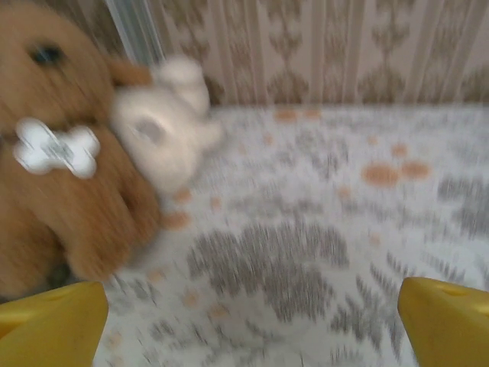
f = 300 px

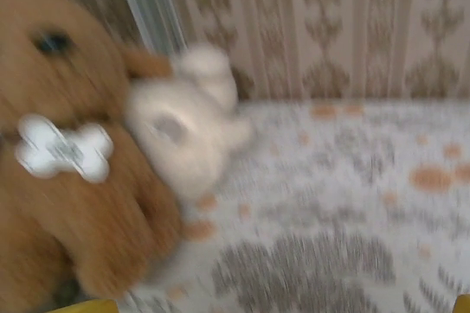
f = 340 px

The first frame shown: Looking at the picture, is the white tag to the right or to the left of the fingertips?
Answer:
left
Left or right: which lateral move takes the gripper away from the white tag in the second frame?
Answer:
right
